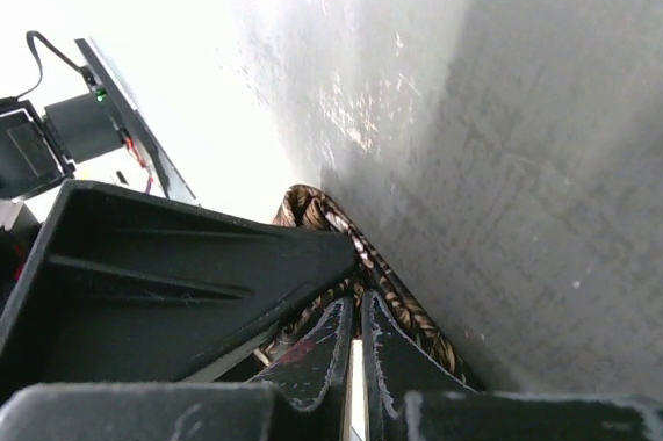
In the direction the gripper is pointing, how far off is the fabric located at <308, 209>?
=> 2.2 centimeters.
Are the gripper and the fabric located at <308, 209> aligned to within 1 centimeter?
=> no
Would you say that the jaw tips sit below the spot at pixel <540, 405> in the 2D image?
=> No.
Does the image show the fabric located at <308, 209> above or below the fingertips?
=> Above.
